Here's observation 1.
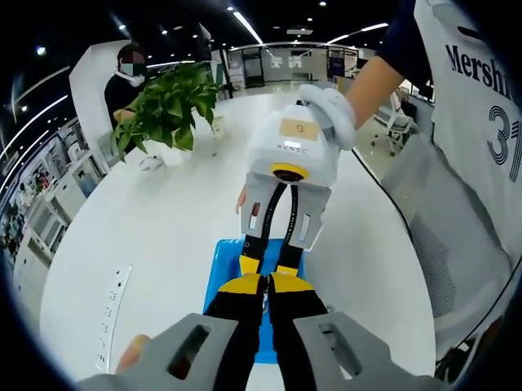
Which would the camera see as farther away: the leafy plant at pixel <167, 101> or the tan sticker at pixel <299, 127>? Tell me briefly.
Farther: the leafy plant
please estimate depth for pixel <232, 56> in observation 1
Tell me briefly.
Depth: 4.617 m.
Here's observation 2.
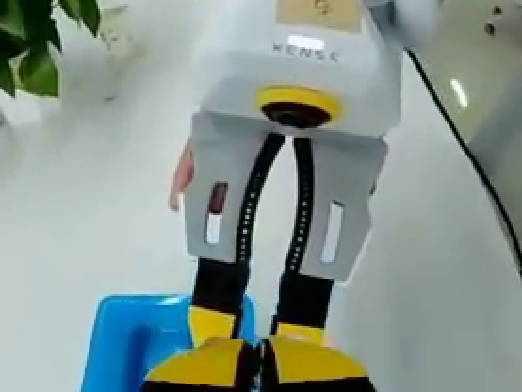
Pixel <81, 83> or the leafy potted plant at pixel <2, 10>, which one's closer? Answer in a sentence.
The leafy potted plant at pixel <2, 10> is the nearer one.
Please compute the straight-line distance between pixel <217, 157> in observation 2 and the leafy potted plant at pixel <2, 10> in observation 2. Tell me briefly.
Close to 0.407 m.
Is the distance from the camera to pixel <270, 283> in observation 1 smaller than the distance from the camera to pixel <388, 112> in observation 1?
yes
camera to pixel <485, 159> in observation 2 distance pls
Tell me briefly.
0.396 m or so.
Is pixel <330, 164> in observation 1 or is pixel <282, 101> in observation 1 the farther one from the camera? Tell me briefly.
Probably pixel <282, 101> in observation 1.
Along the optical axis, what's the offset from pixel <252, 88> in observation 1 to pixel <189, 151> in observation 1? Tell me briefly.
-4.804 m.
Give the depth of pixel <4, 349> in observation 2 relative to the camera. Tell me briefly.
Maybe 0.317 m.
